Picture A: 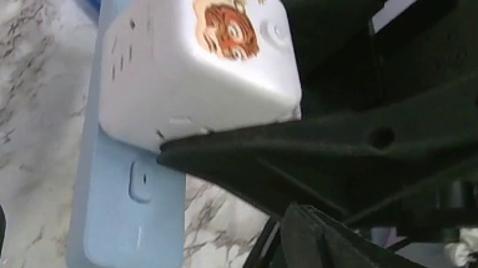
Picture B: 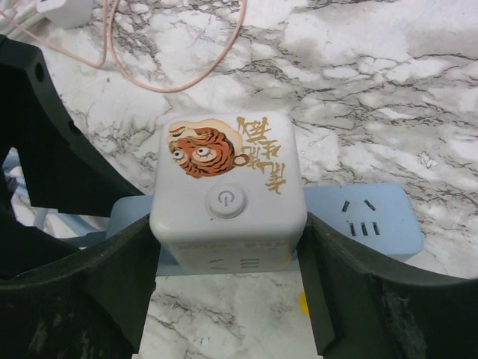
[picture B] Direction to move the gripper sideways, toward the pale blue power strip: right.
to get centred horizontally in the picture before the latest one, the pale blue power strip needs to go right.
